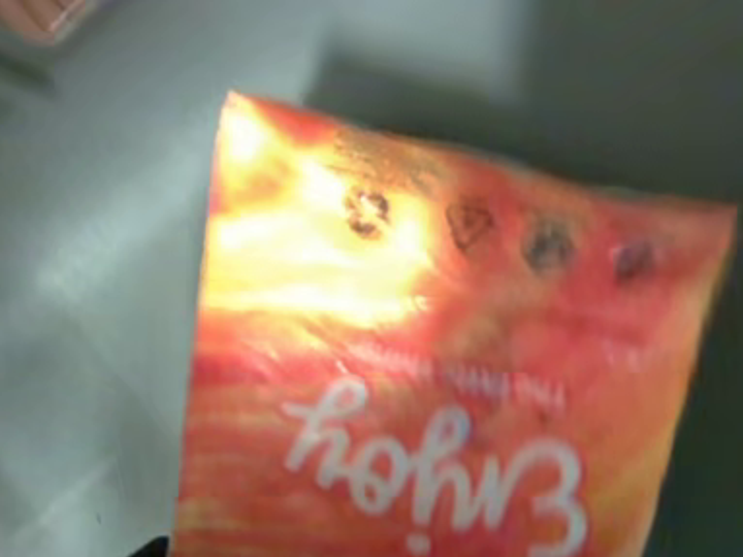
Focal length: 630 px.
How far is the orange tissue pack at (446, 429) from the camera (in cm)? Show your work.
Actual size ≈ 5.0 cm
Edge pixels: (191, 393), (665, 461)
Apparent size = sqrt((665 - 191)^2 + (461 - 393)^2) = 479 px
Distance from the camera = focal length * actual size / apparent size = 630 * 5.0 / 479 = 6.6 cm
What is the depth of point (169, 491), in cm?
10.2
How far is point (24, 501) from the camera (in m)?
0.10
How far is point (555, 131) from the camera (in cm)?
8.4
